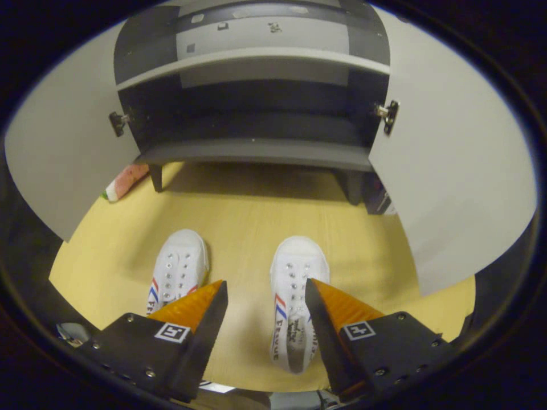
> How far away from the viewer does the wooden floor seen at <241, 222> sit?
34.2 centimeters
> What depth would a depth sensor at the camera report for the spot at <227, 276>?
26.2 centimeters
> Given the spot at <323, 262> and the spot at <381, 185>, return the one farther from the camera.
The spot at <381, 185>
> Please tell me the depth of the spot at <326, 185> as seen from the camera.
43.3 centimeters
